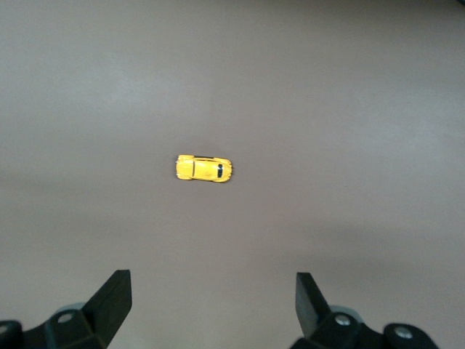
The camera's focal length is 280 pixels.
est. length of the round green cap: No round green cap visible
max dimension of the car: 108 millimetres
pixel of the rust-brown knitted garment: Not found
